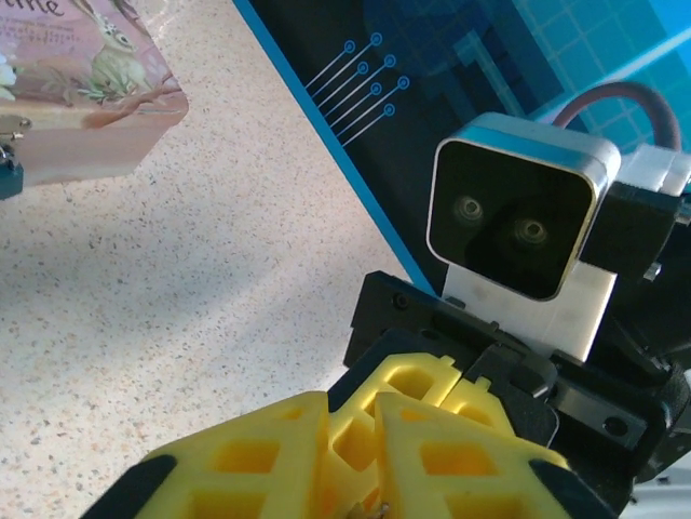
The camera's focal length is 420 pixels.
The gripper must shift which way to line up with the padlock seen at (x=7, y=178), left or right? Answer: left
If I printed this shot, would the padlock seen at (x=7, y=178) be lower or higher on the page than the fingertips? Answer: higher
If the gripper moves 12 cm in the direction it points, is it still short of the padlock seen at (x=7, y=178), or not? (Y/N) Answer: Y
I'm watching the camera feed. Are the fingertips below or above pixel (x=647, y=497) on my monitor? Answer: above
